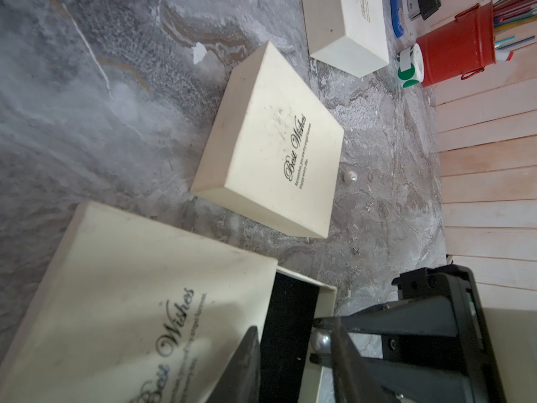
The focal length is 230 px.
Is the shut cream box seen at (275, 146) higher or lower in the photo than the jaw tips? The shut cream box seen at (275, 146) is higher in the photo.
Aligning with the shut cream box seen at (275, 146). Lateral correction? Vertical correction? Move 10 millimetres to the left and 59 millimetres up.
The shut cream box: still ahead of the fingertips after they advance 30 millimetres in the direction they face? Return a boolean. True
